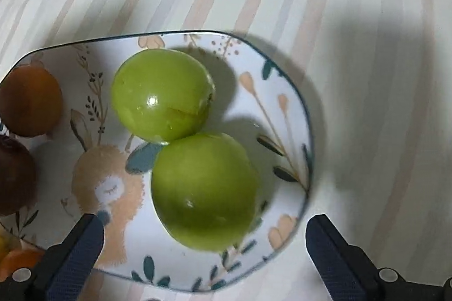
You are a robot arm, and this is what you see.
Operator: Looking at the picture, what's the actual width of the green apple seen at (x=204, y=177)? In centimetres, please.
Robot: 5.0 cm
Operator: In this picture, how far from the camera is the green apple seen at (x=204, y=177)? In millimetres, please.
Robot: 121 mm
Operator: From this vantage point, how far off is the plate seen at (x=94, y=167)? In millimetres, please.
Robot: 191 mm
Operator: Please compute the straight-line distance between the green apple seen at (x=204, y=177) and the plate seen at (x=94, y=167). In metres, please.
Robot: 0.106 m
